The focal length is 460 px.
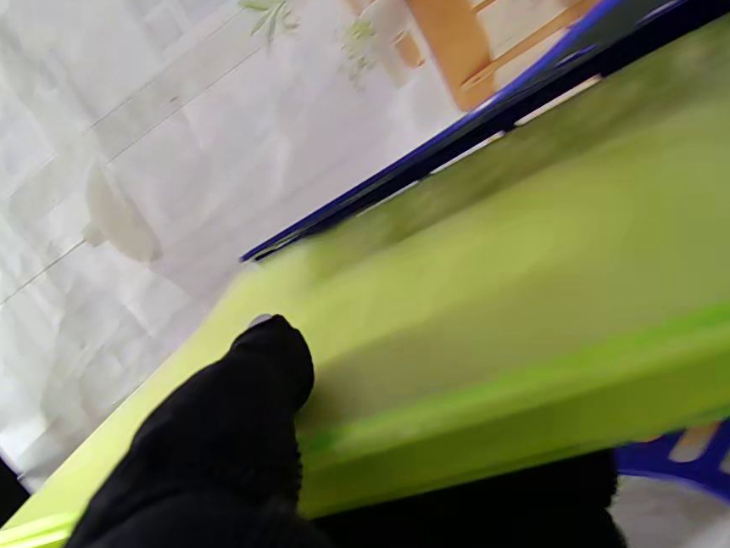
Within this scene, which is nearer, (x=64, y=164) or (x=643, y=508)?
(x=64, y=164)

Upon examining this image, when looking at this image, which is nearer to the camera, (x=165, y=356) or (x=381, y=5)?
(x=381, y=5)

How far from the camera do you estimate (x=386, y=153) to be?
581 millimetres

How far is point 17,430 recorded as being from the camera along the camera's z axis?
720mm

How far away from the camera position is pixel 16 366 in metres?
0.682

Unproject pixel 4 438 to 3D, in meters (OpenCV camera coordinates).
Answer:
(-0.622, 0.283, 0.731)

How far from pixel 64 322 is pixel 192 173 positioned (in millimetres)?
309

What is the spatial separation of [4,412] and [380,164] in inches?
28.94

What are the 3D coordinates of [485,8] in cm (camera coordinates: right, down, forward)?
(12.4, -27.7, 51.2)

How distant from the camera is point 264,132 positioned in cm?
57.7

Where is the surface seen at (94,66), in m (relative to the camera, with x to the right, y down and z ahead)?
(-0.338, -0.258, 0.562)

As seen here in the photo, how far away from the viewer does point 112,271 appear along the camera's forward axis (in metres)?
0.625

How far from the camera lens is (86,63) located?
562 mm

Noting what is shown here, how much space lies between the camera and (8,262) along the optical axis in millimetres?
636

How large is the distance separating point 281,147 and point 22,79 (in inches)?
13.71

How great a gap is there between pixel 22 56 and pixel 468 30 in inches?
21.49

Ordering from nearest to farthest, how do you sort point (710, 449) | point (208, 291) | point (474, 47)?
point (710, 449) < point (474, 47) < point (208, 291)

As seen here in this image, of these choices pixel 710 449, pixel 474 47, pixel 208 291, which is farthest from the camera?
pixel 208 291

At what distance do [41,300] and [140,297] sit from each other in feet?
0.532

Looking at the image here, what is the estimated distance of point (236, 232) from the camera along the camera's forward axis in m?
0.609

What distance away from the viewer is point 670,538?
0.691 m

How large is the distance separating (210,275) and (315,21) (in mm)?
339

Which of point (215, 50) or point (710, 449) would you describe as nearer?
point (710, 449)
